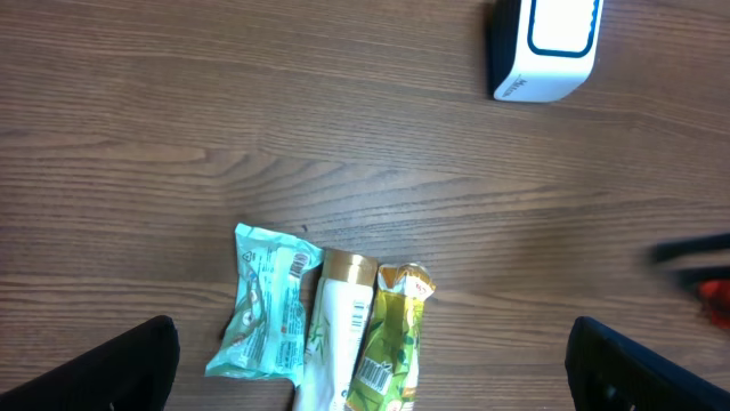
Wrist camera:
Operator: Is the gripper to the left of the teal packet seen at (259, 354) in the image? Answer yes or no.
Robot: no
